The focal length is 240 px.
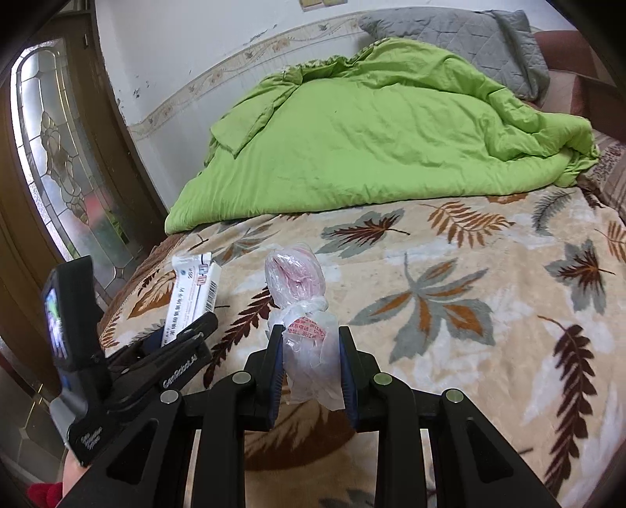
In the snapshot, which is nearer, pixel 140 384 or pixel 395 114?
pixel 140 384

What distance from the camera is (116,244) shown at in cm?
78.9

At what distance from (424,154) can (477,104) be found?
0.838 feet

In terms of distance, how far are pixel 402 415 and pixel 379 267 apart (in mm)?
260

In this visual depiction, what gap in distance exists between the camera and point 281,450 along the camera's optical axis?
0.15 metres

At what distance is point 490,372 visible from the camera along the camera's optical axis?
148 mm

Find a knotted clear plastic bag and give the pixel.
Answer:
(301, 305)

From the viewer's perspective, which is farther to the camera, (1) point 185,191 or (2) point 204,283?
(1) point 185,191

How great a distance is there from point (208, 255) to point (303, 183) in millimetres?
319

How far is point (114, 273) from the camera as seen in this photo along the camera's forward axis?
2.532ft

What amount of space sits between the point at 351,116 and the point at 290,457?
638 millimetres

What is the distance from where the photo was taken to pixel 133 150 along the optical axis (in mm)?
821

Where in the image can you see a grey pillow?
(462, 35)

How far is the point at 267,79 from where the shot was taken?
21.98 inches

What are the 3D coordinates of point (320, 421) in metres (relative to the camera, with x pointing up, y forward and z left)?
(-0.126, 0.171, -0.009)

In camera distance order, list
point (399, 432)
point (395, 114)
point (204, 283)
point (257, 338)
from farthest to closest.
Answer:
point (395, 114) > point (257, 338) > point (204, 283) > point (399, 432)

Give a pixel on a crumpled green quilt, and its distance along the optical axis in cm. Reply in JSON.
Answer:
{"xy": [352, 129], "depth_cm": 48.9}

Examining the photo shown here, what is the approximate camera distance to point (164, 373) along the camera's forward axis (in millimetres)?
114

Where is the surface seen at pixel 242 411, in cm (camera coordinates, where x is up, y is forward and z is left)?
(-4.7, 6.8, 2.2)

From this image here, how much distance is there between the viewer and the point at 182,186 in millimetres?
1066

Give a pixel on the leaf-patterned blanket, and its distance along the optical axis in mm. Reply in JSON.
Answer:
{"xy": [488, 281], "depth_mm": 220}
